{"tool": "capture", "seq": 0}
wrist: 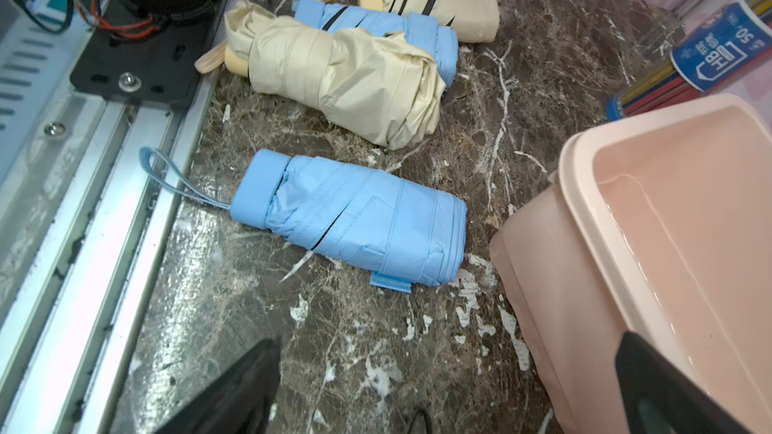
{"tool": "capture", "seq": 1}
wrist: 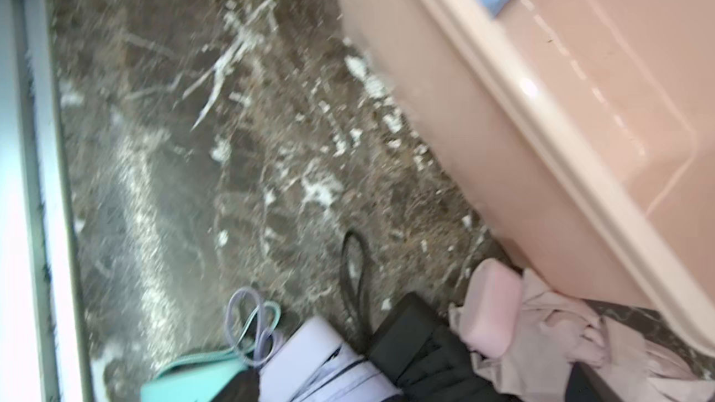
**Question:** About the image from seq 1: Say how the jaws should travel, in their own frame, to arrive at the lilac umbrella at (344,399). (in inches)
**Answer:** 1.3 inches left, 3.9 inches down, 2.6 inches forward.

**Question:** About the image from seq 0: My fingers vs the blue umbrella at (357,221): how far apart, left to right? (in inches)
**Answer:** 2.3 inches left.

